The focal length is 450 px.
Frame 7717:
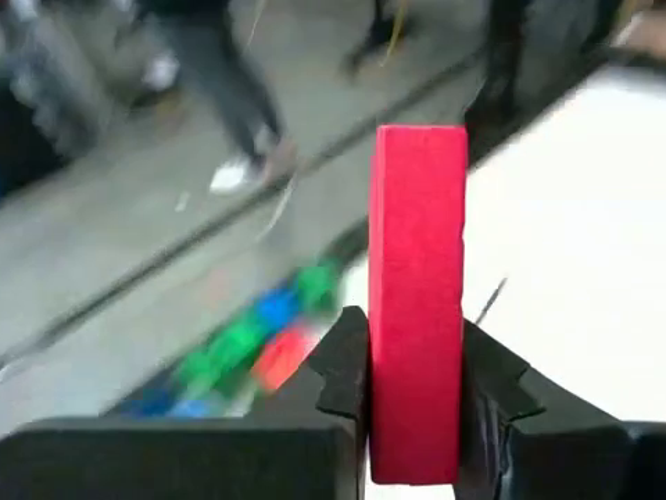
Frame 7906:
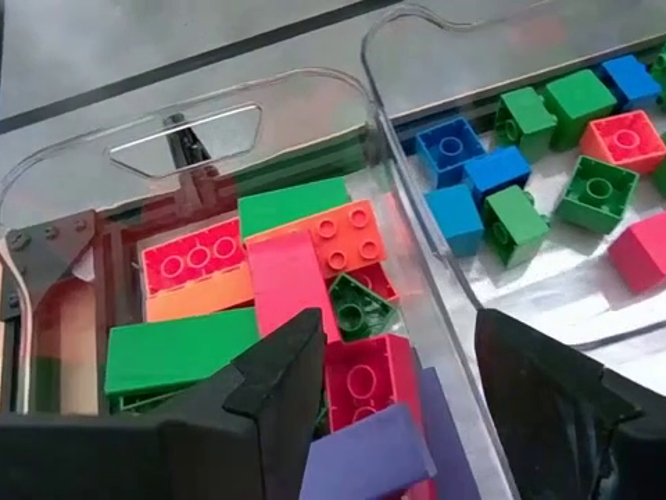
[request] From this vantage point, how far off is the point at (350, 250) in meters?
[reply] 0.22
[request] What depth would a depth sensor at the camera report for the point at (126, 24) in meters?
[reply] 1.88
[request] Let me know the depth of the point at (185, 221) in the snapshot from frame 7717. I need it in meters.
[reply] 2.03
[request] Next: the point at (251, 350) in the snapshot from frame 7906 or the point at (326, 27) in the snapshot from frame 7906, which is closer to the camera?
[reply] point at (251, 350) in the snapshot from frame 7906
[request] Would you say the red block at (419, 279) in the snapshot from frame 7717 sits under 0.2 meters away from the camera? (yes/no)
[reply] Yes
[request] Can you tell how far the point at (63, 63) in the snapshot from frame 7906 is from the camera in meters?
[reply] 1.83
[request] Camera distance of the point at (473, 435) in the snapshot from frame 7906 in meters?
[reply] 0.22
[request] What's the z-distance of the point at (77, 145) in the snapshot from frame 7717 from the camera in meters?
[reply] 2.82
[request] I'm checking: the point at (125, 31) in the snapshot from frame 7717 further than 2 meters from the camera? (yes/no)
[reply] Yes
